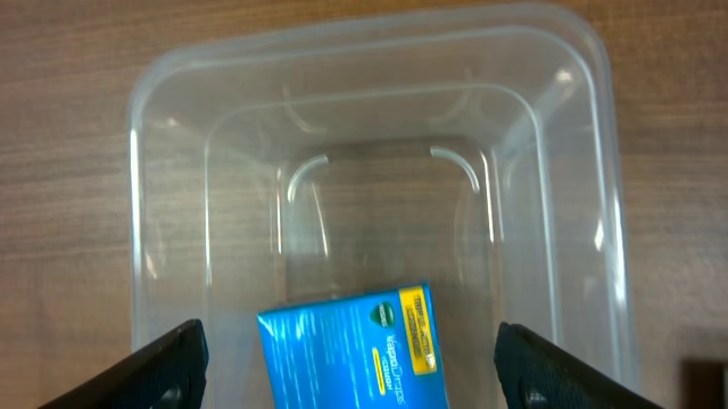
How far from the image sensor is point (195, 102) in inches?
4.66

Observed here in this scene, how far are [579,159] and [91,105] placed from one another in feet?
0.941

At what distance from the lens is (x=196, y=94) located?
0.382ft

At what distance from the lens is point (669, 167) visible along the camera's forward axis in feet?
0.595

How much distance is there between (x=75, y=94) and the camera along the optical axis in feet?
0.759

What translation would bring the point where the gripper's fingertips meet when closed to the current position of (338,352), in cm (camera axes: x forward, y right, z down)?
(6.5, -0.9, 3.0)

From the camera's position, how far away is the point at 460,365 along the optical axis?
19.2 centimetres

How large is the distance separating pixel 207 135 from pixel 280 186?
78 millimetres

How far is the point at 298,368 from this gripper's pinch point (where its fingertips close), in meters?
0.082

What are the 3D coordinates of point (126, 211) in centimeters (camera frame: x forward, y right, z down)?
(22.3, -14.3, 0.5)

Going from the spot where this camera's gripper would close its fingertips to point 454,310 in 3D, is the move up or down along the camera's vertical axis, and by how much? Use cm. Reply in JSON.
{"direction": "down", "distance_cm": 2.2}

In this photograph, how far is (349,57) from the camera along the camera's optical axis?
4.29 inches

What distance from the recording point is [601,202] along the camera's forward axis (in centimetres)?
18.5

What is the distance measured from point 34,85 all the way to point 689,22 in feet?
1.242

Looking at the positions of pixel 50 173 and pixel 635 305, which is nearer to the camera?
pixel 635 305

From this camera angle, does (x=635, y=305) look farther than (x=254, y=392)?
No

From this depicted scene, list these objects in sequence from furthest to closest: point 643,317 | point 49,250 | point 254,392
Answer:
point 49,250 → point 254,392 → point 643,317

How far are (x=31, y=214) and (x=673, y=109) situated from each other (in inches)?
14.67

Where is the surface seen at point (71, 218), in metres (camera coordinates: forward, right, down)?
(0.228, -0.180, 0.010)

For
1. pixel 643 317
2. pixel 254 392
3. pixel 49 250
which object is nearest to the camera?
pixel 643 317

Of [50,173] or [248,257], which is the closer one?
[248,257]

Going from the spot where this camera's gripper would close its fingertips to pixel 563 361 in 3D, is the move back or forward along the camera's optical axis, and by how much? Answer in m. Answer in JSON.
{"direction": "back", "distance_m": 0.025}

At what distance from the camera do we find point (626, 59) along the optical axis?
0.186 meters

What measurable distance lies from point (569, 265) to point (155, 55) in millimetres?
265

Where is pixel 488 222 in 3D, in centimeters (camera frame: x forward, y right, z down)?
(19.3, 6.7, 1.0)

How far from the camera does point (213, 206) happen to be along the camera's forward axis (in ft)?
0.704
